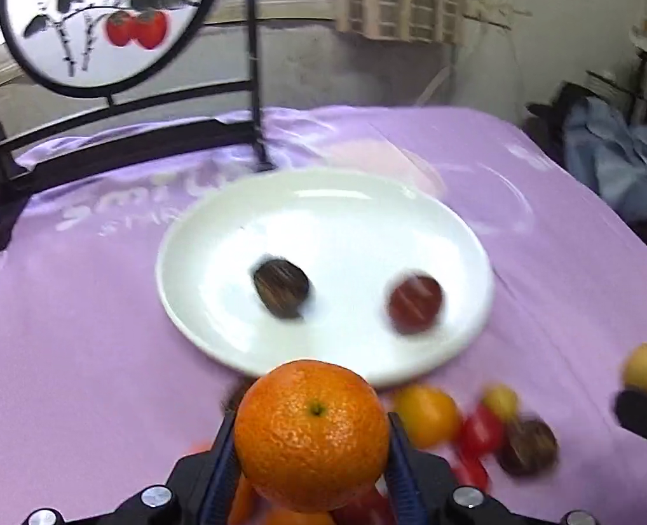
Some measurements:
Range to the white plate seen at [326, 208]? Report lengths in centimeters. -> 37.9 centimeters.
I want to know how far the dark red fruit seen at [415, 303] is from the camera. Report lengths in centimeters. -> 24.4 centimeters.
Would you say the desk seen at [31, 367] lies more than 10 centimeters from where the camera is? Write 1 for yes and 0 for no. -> 1
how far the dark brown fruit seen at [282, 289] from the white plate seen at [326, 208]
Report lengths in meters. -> 0.149 meters.
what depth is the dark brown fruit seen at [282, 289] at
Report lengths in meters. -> 0.251 meters.
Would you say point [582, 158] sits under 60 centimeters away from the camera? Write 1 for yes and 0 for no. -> 0
